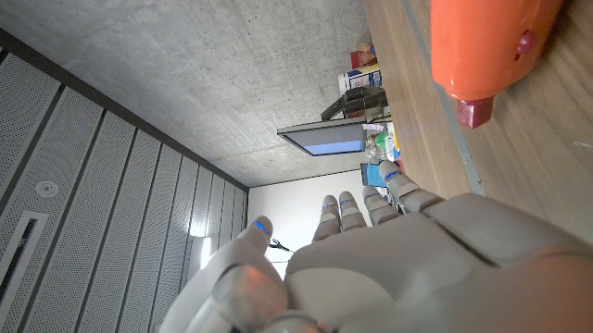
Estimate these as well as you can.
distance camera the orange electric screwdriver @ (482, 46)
108 mm
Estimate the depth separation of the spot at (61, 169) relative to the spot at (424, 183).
717 mm
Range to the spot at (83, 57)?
1084 mm
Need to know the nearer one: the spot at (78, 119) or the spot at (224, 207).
the spot at (78, 119)
